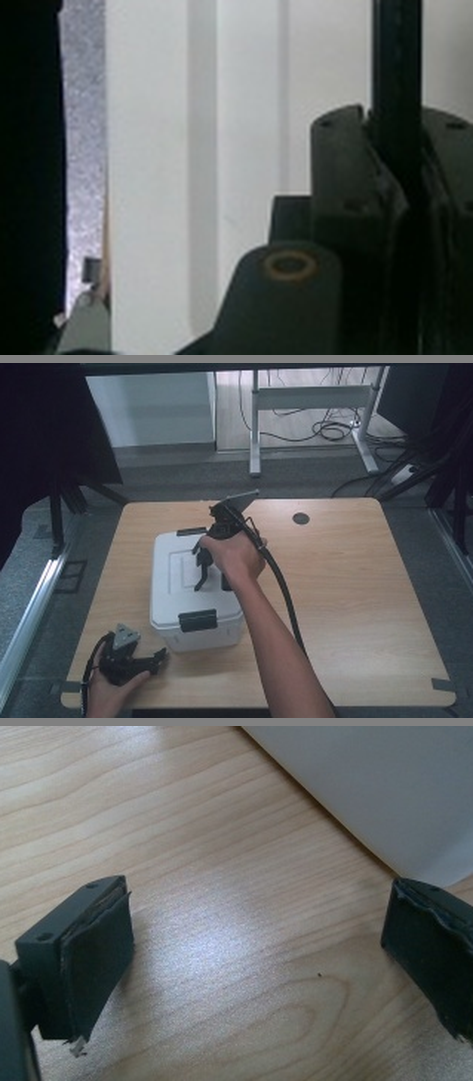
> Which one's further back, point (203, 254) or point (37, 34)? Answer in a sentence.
Point (37, 34) is the farther one.
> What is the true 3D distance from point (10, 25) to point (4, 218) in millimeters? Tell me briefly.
Approximately 322 millimeters.
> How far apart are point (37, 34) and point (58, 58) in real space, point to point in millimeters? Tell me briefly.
About 57 millimeters apart.
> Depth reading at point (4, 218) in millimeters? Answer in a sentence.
Point (4, 218) sits about 1173 millimeters away.
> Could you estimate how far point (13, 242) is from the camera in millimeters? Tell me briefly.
Approximately 1190 millimeters.
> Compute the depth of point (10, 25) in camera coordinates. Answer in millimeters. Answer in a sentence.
The camera is 1123 millimeters from point (10, 25).
